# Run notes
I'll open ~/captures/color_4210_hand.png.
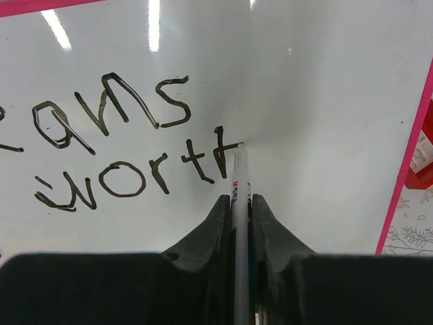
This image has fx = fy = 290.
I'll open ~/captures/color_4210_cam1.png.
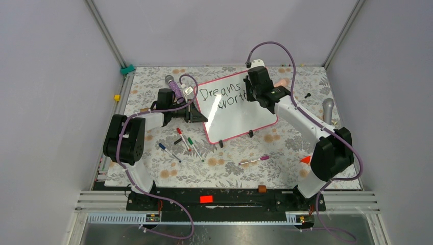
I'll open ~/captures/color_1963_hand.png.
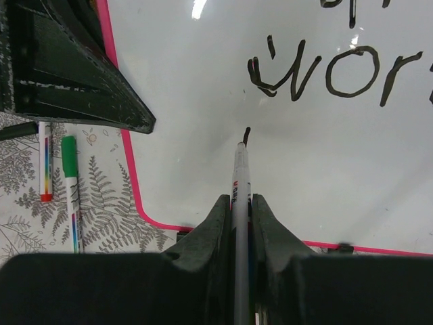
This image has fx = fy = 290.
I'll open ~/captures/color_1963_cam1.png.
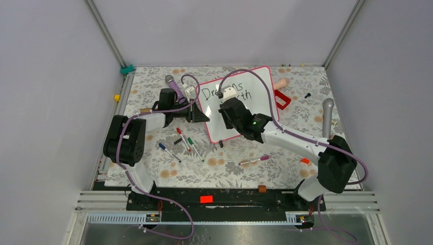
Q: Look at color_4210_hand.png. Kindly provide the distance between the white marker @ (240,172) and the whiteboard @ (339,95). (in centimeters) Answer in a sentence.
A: The actual distance between the white marker @ (240,172) and the whiteboard @ (339,95) is close to 7.5 centimeters.
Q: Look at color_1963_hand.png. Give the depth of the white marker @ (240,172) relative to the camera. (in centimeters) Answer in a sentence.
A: The estimated depth of the white marker @ (240,172) from the camera is 15.8 centimeters.
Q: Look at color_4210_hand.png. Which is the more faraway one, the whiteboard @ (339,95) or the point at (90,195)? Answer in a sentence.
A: Looking at the whiteboard @ (339,95) and the point at (90,195), the one further back is the point at (90,195).
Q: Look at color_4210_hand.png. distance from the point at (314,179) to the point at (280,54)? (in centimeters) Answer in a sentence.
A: Measured in 3D, the distance from the point at (314,179) to the point at (280,54) is 9.7 centimeters.
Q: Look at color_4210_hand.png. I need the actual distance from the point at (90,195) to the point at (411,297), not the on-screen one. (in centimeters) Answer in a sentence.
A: In the real scene, the point at (90,195) and the point at (411,297) are separated by 21.2 centimeters, point to point.
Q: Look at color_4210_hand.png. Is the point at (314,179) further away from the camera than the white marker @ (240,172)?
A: yes
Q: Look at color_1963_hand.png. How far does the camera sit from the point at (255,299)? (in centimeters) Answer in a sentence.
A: Along the camera's viewing axis, the point at (255,299) is 8.6 centimeters out.
